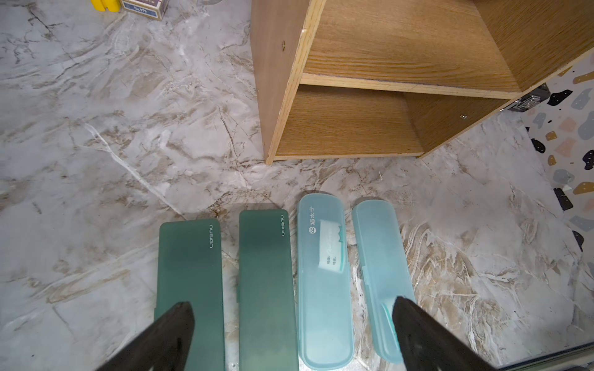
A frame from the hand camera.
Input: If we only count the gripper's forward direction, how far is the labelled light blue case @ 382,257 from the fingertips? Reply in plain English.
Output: Along the tool axis, the labelled light blue case @ 382,257 sits beyond the tool tip by 0.180 meters.
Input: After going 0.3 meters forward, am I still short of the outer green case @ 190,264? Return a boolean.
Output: False
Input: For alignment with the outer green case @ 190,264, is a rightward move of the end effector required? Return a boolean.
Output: False
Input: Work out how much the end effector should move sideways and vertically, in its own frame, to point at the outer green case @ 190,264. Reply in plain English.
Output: To line the gripper up with the outer green case @ 190,264 in its own frame, it should move 0.120 meters left and 0.092 meters down.
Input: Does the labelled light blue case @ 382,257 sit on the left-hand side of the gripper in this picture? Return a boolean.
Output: False
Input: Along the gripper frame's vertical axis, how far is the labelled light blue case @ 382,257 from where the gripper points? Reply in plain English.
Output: The TCP, moving up or down in the gripper frame to center on the labelled light blue case @ 382,257, needs to go 0.138 meters down.
